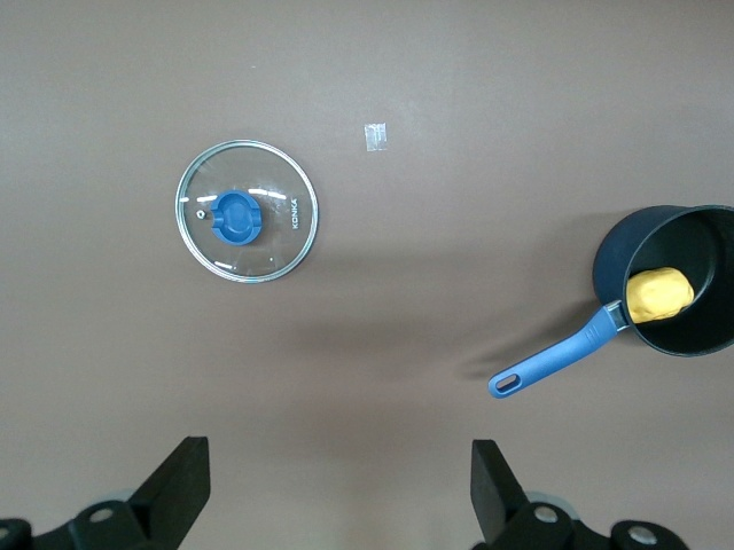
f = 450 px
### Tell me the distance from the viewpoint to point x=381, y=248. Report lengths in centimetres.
I'd say 55.2 centimetres.

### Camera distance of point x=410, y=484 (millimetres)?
I'd say 627 millimetres.

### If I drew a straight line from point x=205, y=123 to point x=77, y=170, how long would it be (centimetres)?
Around 16.9 centimetres, point to point.

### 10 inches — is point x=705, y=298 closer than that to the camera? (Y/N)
N

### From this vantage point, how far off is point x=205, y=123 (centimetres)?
Around 51.9 centimetres.

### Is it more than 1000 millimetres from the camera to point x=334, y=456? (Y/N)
N

